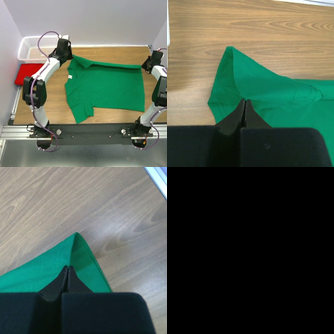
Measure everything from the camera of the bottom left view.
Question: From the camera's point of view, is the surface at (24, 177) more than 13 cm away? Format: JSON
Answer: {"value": true}

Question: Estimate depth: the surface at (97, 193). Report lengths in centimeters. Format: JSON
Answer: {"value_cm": 21.7}

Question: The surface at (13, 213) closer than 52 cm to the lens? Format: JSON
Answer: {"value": true}

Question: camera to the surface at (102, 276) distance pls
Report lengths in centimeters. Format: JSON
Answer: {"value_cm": 22.1}

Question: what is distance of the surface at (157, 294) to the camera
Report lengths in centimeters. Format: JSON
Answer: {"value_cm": 20.6}

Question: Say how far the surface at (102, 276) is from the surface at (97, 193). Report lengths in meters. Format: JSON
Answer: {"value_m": 0.131}

